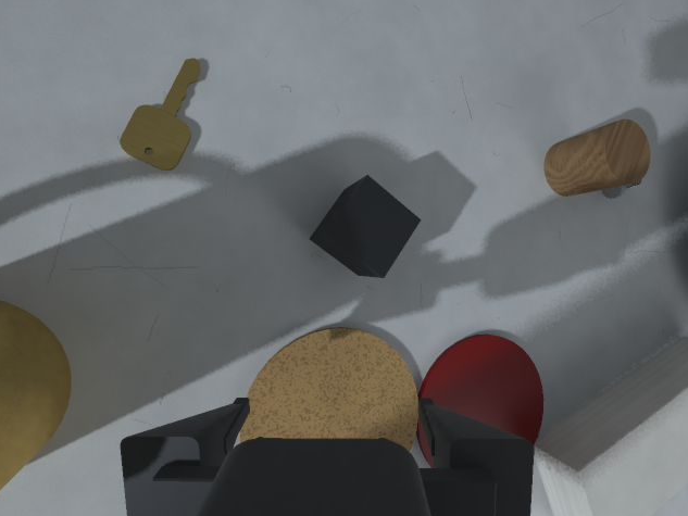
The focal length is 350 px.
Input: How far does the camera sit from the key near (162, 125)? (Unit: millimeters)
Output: Around 172 millimeters.
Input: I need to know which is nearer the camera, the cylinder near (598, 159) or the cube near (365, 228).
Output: It's the cube.
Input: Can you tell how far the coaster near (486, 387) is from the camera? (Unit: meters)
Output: It's 0.229 meters away.
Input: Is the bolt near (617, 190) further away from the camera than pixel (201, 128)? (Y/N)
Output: Y
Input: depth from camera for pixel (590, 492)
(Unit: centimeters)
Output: Depth: 21.4 centimeters.
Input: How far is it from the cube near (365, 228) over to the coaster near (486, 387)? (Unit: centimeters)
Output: Straight line: 14.2 centimeters.
